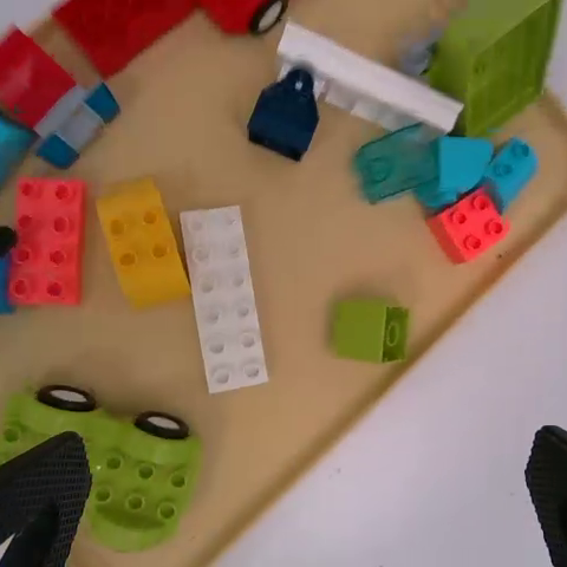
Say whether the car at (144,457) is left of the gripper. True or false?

True.

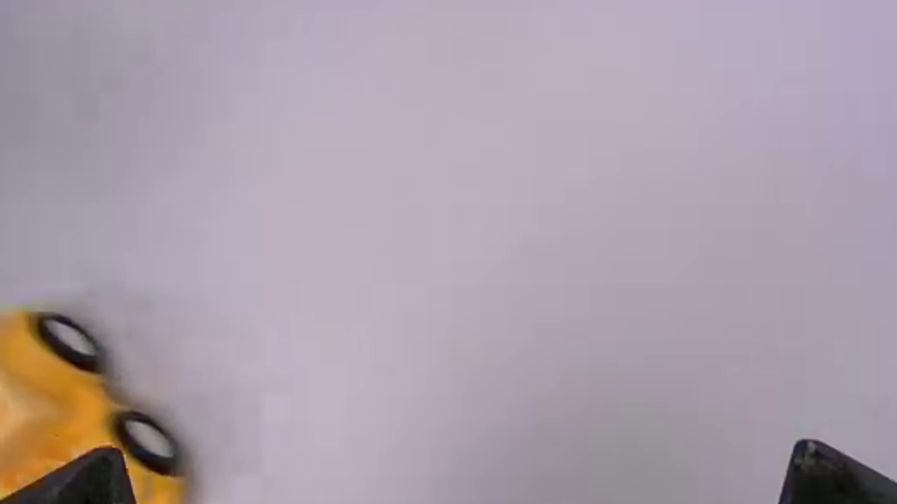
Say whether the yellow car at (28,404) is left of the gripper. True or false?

True.

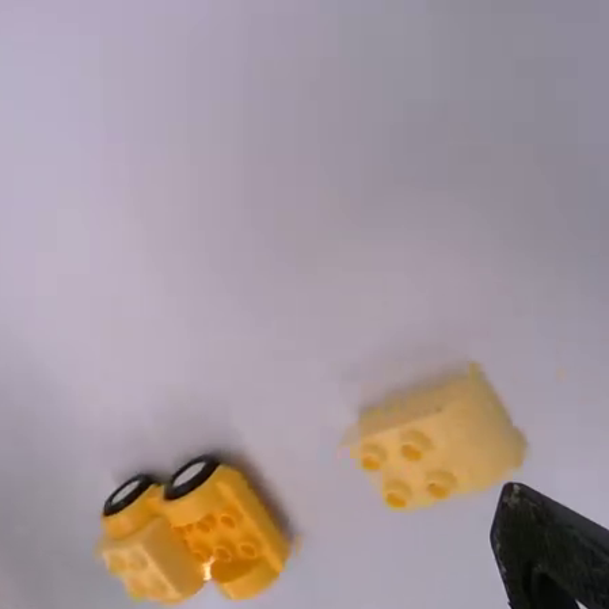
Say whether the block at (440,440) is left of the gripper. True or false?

False.

